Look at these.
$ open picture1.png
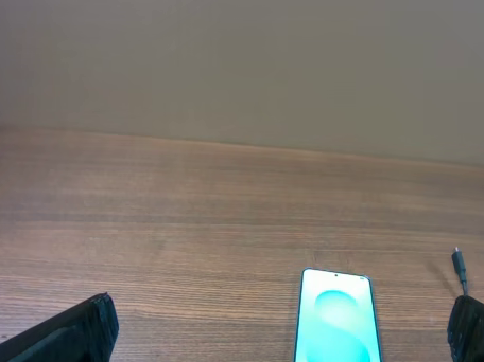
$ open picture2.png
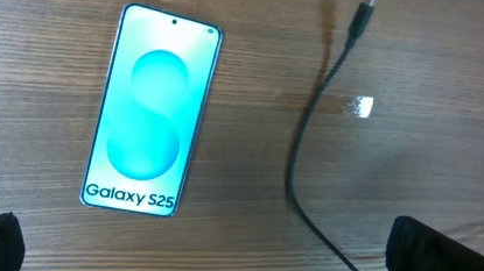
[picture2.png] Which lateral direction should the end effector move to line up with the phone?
left
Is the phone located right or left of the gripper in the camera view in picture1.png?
right
